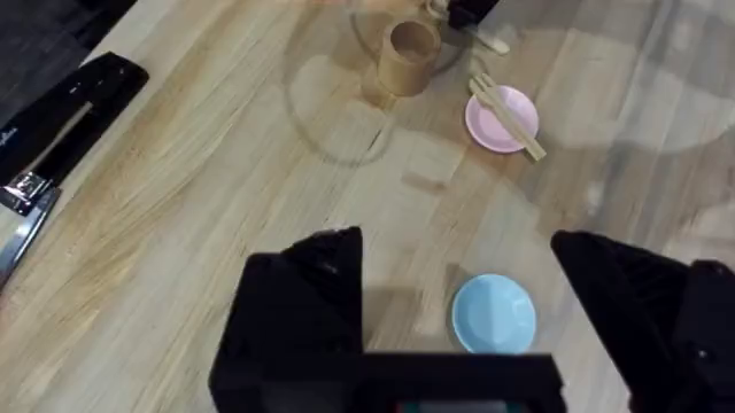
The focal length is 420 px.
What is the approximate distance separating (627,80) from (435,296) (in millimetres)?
342

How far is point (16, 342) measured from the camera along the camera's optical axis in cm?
36.8

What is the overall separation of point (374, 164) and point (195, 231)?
0.621 feet

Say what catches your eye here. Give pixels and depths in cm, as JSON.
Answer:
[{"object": "blue plate", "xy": [493, 312], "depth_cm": 39.6}]

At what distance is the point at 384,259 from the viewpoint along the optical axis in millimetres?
408

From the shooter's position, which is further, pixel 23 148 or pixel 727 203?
pixel 727 203

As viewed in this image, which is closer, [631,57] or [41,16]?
[631,57]

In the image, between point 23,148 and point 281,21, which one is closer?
point 23,148

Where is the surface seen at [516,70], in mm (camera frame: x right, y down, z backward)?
(174, -160, -478)

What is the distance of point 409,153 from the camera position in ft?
1.448

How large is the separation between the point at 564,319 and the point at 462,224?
13.2 centimetres

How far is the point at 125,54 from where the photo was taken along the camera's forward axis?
455 millimetres

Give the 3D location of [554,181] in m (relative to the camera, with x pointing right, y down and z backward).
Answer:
(0.201, -0.030, -0.442)

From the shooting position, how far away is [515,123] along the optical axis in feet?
1.441

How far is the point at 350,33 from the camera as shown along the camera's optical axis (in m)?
0.479

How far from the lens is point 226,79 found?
1.489ft

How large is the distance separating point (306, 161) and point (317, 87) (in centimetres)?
8.7

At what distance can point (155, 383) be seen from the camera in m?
0.365
